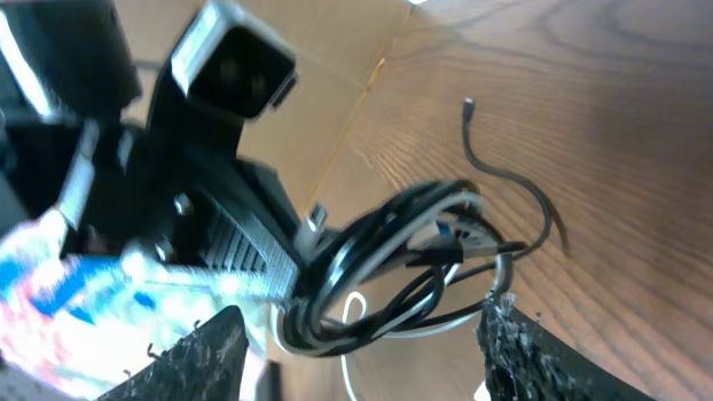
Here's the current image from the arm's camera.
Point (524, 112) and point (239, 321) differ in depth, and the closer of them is point (239, 321).
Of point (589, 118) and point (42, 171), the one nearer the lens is point (42, 171).
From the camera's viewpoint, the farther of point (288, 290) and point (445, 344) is point (445, 344).
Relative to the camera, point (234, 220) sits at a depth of fourteen centimetres.
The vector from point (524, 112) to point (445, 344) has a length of twenty-three centimetres.
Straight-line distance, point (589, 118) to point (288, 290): twenty-eight centimetres.
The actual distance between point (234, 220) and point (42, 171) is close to ten centimetres.
